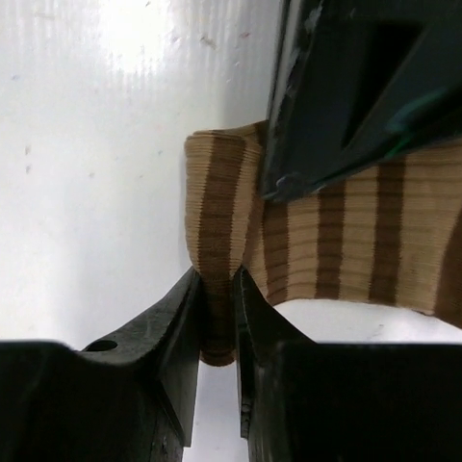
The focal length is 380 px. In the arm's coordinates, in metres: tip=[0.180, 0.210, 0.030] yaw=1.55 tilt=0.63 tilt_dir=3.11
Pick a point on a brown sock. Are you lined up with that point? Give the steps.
Brown sock: pixel (423, 233)
Going straight down, the gripper lands at: (218, 276)
Offset right in the image ≈ 0.086 m
Offset up in the image ≈ 0.014 m
Image right, in the arm's axes = (cos(yaw), sin(yaw)) = (cos(1.55), sin(1.55)) = (0.021, 1.000)
Image up, in the arm's axes = (-sin(yaw), cos(yaw)) = (-1.000, 0.021)
Move = offset right × image right + offset up × image up = 0.086 × (0.021, 1.000) + 0.014 × (-1.000, 0.021) = (-0.012, 0.086) m
Goal = tip + move = (0.180, 0.210) + (-0.012, 0.086) = (0.168, 0.296) m
Distance to move = √((-0.012)² + 0.086²) = 0.087 m
Lined up (within 0.02 m)? 0.087 ≥ 0.02, so no
